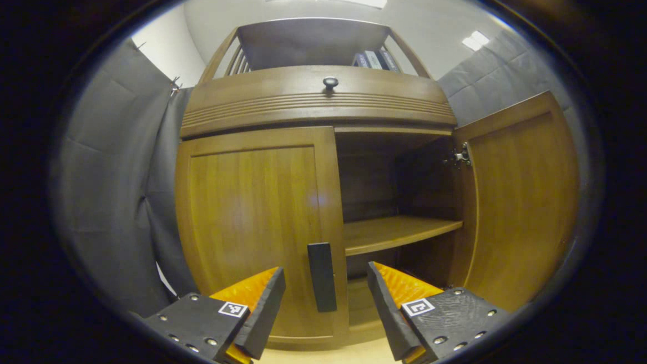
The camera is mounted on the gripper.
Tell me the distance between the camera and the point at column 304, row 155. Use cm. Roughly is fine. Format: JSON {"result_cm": 28}
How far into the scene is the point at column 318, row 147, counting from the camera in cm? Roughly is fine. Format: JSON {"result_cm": 28}
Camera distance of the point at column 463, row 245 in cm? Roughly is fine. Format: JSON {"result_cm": 30}
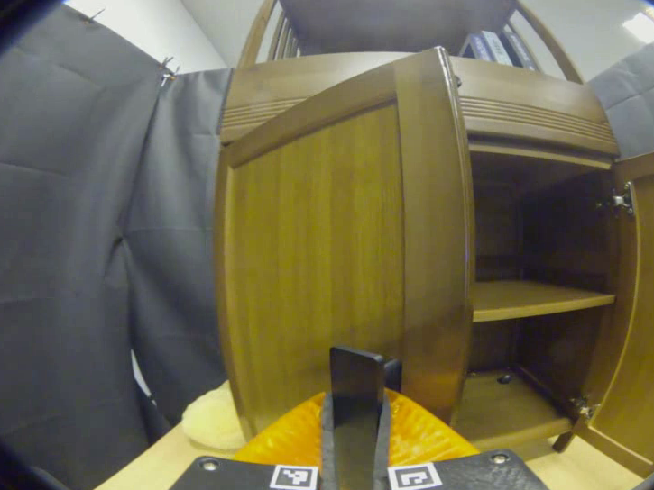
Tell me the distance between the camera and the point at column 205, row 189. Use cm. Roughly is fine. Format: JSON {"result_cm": 101}
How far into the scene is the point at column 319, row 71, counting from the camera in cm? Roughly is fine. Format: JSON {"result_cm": 35}
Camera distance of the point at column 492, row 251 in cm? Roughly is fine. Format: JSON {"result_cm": 63}
